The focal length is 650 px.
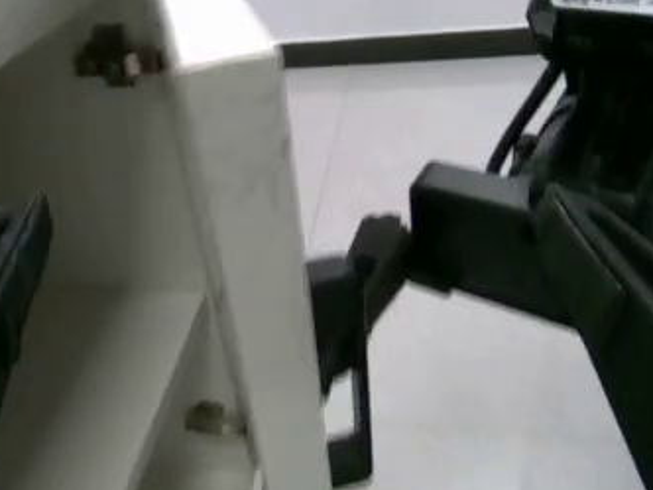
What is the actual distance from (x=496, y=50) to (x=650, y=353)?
66.31 inches

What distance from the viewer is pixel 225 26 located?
123 millimetres

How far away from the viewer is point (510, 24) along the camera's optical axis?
165.9 centimetres

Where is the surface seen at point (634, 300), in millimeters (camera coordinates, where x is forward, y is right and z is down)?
(101, 45, 8)

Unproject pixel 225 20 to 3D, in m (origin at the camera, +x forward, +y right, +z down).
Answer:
(0.126, -0.020, -0.044)

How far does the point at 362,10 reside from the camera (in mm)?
1625

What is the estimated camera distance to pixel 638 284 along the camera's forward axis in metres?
0.102

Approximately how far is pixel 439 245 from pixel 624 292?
140 millimetres

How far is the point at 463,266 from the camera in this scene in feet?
0.803

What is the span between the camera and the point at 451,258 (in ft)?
0.802

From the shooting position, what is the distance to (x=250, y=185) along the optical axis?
0.402ft

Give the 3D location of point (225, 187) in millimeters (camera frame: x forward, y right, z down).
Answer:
(120, -19, -11)

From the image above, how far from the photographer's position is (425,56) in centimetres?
164.5

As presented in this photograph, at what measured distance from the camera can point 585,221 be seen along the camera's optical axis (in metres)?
0.118
